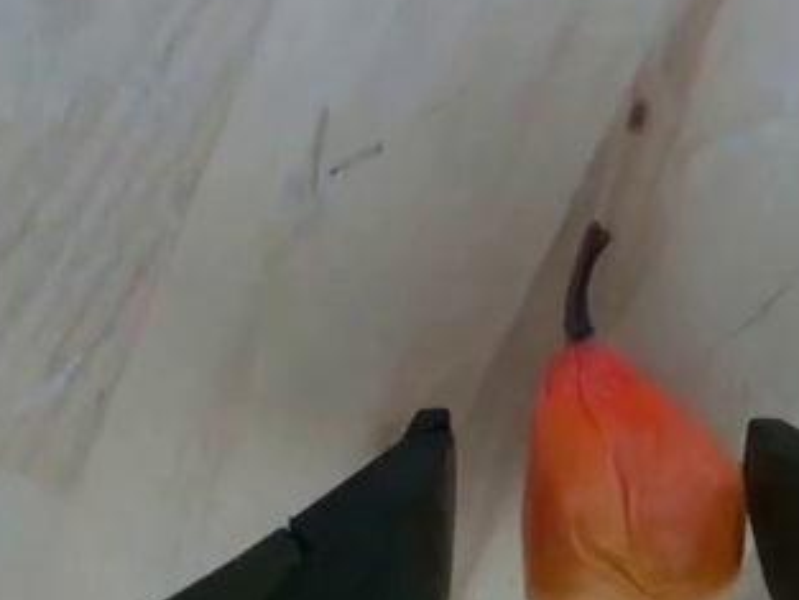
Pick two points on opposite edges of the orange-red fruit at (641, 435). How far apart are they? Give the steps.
True size ≈ 2.3 cm
Opposite edges: (534, 435), (713, 435)
Size in the image = 713 - 534 = 179 px
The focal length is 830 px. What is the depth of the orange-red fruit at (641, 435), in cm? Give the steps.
Distance from the camera = focal length * true size / size in the image = 830 * 2.3 / 179 = 10.7 cm
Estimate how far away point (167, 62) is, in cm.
10.7
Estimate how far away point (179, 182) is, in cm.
11.1
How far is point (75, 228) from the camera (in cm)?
11.2
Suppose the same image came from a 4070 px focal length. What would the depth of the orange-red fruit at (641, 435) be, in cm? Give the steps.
Distance from the camera = focal length * true size / size in the image = 4070 * 2.3 / 179 = 52.3 cm
